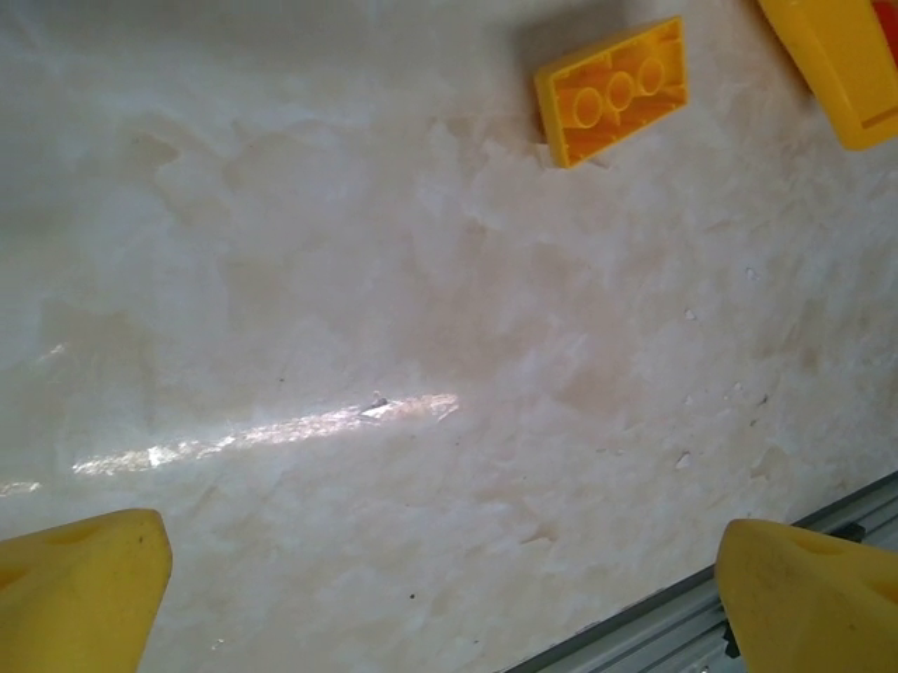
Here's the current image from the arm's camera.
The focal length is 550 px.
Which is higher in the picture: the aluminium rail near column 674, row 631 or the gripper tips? the gripper tips
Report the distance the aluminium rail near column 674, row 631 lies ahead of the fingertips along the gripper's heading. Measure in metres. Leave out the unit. 0.200
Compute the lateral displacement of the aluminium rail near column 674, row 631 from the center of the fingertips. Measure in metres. right by 0.170
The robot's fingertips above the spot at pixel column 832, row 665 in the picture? yes
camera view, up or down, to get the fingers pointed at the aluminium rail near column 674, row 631 down
